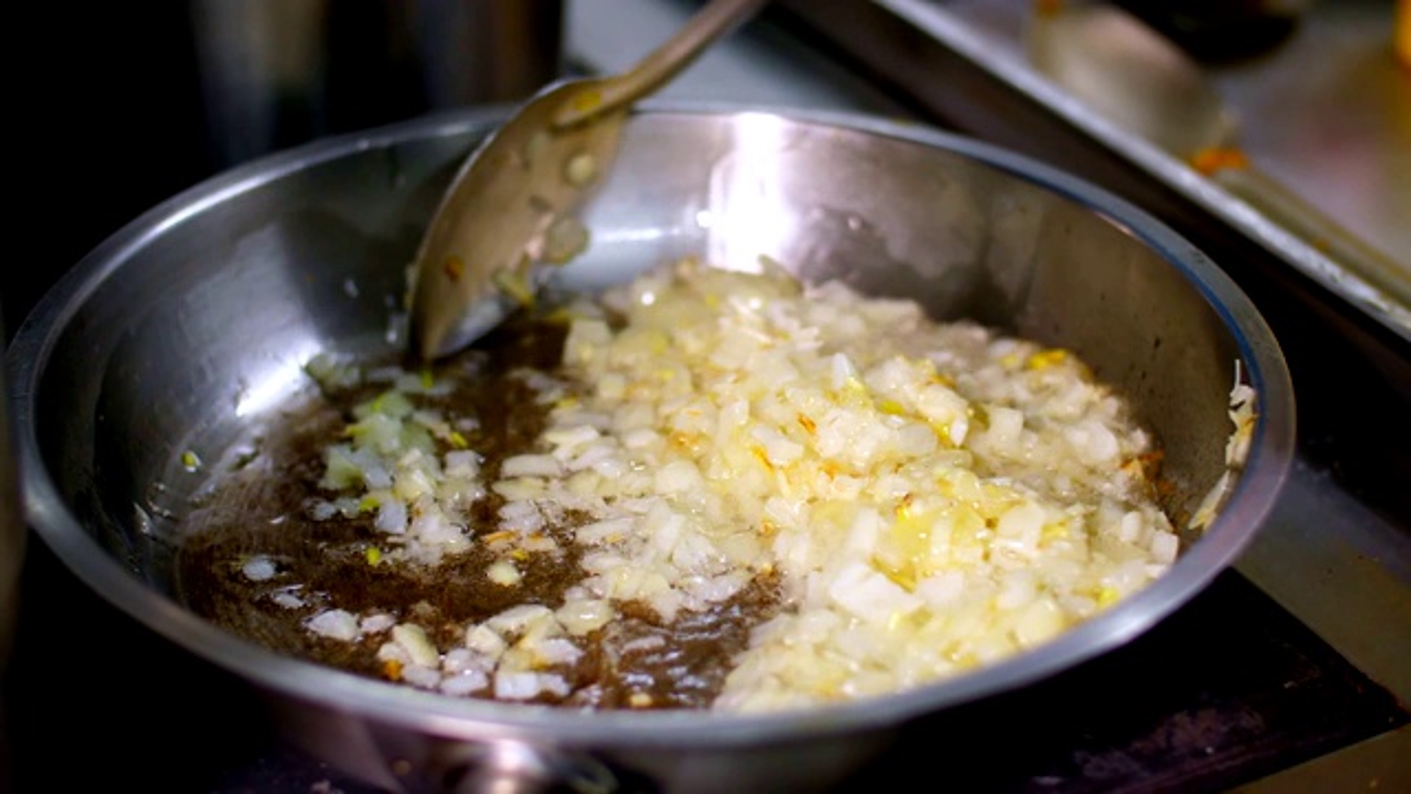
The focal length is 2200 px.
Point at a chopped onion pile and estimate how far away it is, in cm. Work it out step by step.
Location: (772, 486)
Endpoints: (316, 506), (1149, 486)
Apparent size = √((1149 − 316)² + (506 − 486)²) = 833 px
Physical size ≈ 18.0 cm
Depth = focal length × physical size / apparent size = 2200 × 18.0 / 833 = 47.5 cm
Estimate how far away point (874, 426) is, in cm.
47.1
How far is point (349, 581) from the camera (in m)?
0.46
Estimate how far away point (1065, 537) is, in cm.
44.7
